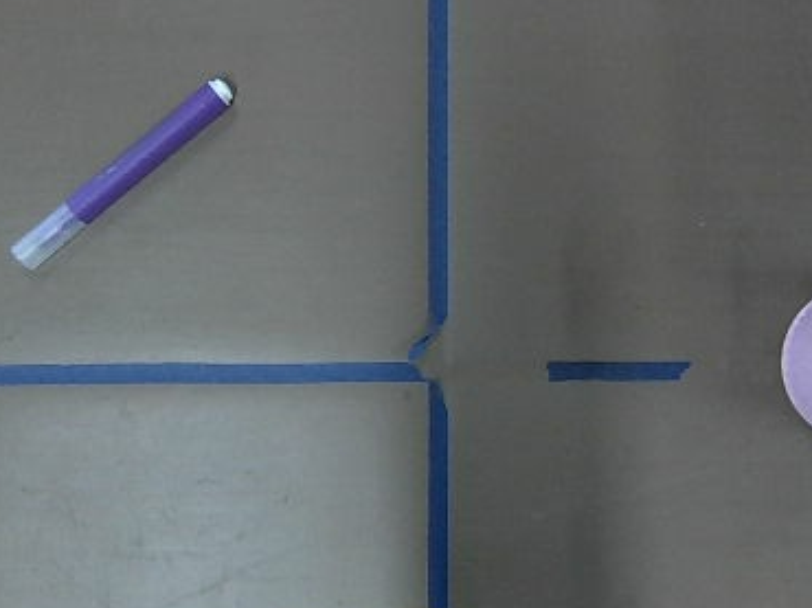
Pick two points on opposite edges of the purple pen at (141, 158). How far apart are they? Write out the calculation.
Physical span ≈ 13.7 cm
Endpoints: (18, 261), (231, 84)
Span in the image = √((231 − 18)² + (261 − 84)²) = 277 px
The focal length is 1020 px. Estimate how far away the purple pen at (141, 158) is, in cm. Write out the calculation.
Depth = focal length × physical span / span in the image = 1020 × 13.7 / 277 = 50.4 cm
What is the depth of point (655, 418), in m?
0.522
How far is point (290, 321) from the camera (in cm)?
51.3
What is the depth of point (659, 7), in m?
0.521
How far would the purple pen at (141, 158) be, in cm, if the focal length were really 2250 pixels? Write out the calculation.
Depth = focal length × physical span / span in the image = 2250 × 13.7 / 277 = 111.3 cm
